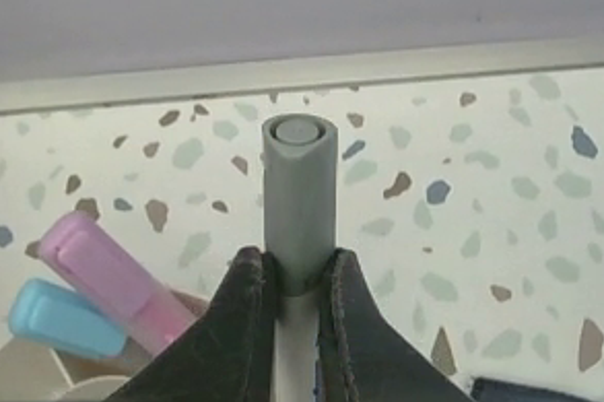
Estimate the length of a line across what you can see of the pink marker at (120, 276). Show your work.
Physical size: about 2.2 cm
Opposite edges: (96, 303), (135, 261)
Size in pixels = sqrt((135 - 96)^2 + (303 - 261)^2) = 57 px
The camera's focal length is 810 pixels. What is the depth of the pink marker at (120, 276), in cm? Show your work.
Depth = focal length * physical size / size in pixels = 810 * 2.2 / 57 = 31.3 cm
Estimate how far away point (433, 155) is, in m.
0.465
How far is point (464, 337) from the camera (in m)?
0.415
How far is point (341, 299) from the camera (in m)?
0.117
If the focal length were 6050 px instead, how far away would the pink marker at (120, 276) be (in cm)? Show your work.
Depth = focal length * physical size / size in pixels = 6050 * 2.2 / 57 = 233.5 cm
